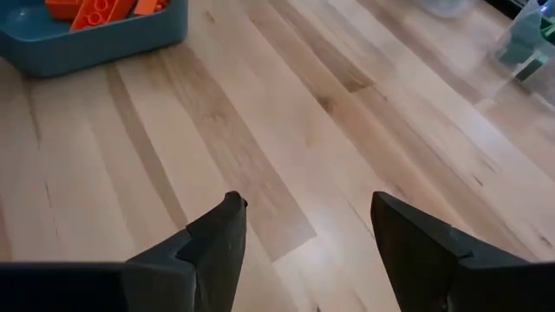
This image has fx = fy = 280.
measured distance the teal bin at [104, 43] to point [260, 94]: 0.165 metres
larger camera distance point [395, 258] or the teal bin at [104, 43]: the teal bin at [104, 43]
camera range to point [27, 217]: 0.220 metres
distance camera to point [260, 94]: 0.314 metres
